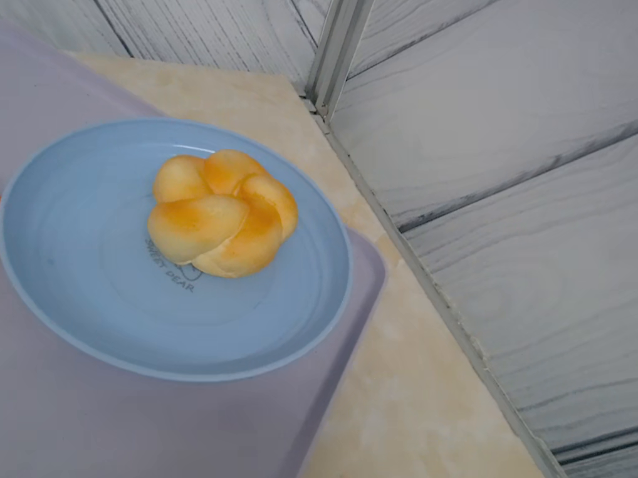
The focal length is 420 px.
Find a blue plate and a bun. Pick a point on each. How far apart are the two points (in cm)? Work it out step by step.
Blue plate: at (174, 322), depth ≈ 21.4 cm
Bun: at (224, 215), depth ≈ 22.2 cm
Offset in the image plane ≈ 5.7 cm
Depth offset = 22.2 - 21.4 = 0.8 cm
Straight-line distance = sqrt(offset in the image plane^2 + depth offset^2) = sqrt(5.7^2 + 0.8^2) = 5.8 cm
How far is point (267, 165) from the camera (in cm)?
28.7
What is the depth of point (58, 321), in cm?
17.7
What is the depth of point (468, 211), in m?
0.368
